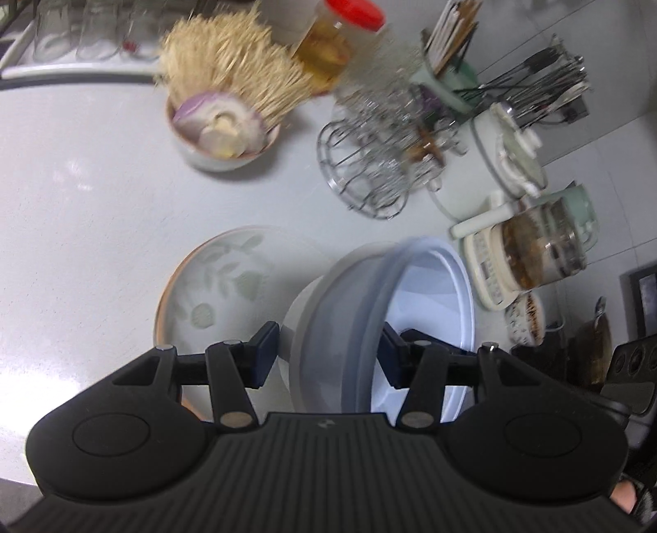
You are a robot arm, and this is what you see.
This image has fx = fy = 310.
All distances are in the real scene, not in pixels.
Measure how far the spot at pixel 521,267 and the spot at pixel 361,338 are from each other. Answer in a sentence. Measured in 3D, the distance from the spot at pixel 521,267 to the spot at pixel 361,338 is 0.529 metres.
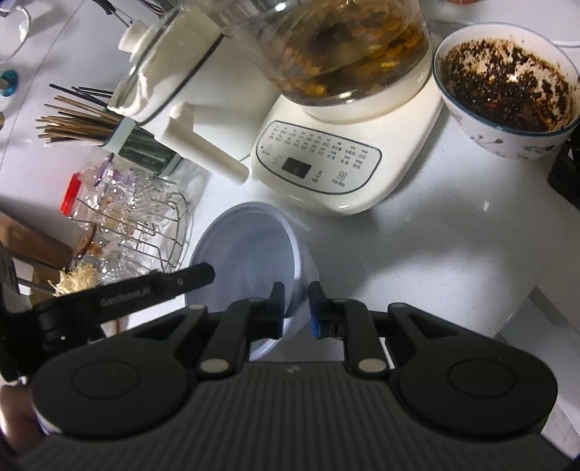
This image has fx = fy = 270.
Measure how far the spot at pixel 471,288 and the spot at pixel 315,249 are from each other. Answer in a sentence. Measured in 3D, the distance from the spot at pixel 471,288 to the spot at pixel 315,249 is 0.135 metres.
